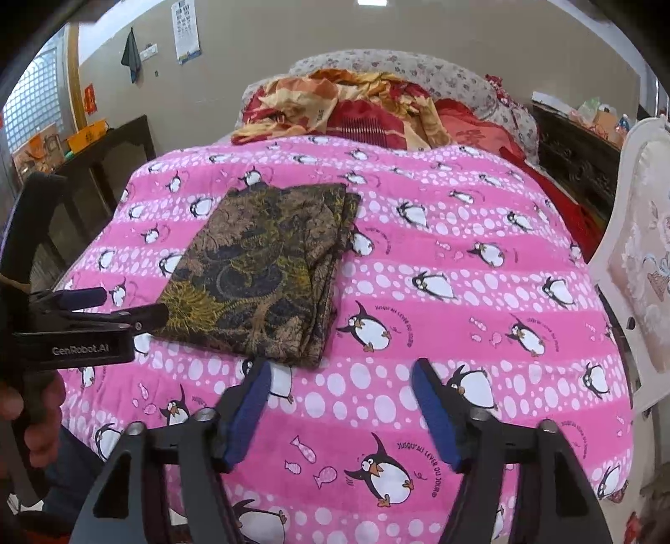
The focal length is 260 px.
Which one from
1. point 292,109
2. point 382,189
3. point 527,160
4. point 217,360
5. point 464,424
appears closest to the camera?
point 464,424

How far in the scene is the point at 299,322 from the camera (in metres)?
0.232

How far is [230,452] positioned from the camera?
0.203 ft

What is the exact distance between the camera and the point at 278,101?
2.124 feet

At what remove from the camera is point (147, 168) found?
1.484 feet

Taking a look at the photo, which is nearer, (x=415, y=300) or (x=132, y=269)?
(x=415, y=300)

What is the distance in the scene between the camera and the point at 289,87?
64.4cm

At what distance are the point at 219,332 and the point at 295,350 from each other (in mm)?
81

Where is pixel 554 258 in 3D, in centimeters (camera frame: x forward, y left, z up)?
(29.3, -34.0, 5.6)

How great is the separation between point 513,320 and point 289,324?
0.837 ft

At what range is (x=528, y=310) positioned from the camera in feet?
0.856

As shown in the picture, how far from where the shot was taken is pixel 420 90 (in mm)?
706

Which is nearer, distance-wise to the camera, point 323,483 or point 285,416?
point 323,483

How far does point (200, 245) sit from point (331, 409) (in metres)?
0.274

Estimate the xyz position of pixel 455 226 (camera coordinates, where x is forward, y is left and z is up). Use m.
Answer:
(0.366, -0.187, 0.107)

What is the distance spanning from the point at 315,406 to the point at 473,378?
150 mm

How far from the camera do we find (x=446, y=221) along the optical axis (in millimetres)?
373
